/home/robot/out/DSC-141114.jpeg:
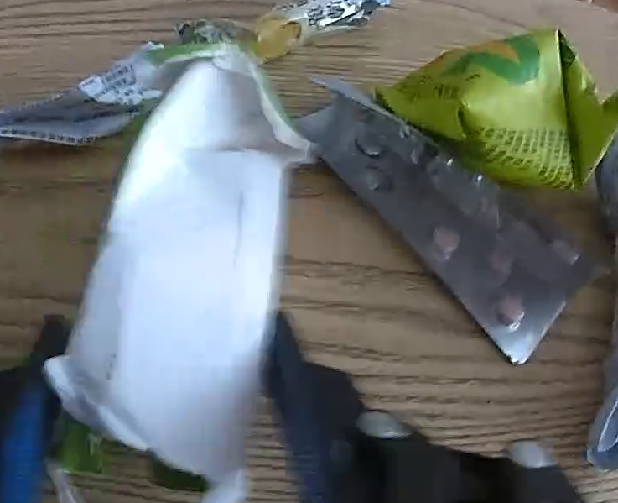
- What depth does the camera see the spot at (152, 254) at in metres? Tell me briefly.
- About 0.10 metres from the camera.
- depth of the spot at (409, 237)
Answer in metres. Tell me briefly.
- 0.16 metres, roughly.
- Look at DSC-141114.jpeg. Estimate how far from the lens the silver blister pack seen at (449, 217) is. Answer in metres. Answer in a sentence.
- Its depth is about 0.16 metres.
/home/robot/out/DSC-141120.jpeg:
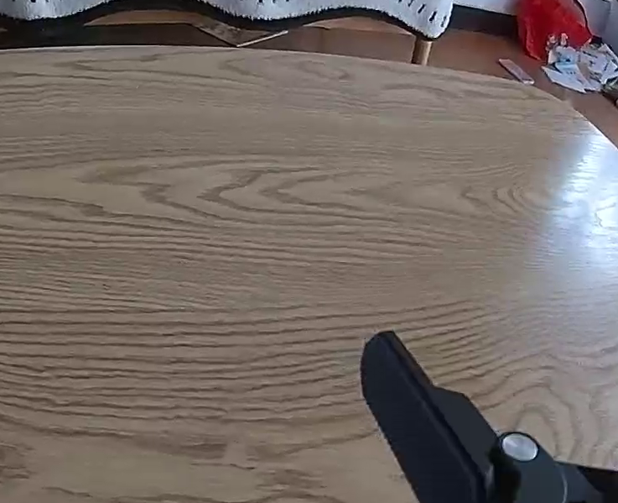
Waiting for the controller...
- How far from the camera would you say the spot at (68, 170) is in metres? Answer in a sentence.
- I'd estimate 0.29 metres.
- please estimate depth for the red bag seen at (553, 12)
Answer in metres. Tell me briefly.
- Roughly 1.84 metres from the viewpoint.
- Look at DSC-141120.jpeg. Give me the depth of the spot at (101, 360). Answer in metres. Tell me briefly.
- Estimated at 0.21 metres.
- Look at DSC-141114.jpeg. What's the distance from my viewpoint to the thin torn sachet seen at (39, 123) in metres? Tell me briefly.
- Roughly 0.14 metres.
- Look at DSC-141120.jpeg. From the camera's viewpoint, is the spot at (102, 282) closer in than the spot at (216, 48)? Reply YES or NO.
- YES.
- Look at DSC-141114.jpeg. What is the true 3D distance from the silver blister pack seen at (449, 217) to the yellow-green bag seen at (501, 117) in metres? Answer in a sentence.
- I get 0.04 metres.
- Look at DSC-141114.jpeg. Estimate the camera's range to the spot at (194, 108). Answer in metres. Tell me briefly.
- 0.11 metres from the camera.
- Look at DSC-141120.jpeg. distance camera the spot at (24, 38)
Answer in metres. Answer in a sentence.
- I'd say 0.76 metres.
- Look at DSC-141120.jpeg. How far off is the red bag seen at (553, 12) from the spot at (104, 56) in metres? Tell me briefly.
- Best guess: 2.07 metres.
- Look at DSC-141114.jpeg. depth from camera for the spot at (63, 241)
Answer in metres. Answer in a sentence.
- The camera is 0.14 metres from the spot at (63, 241).
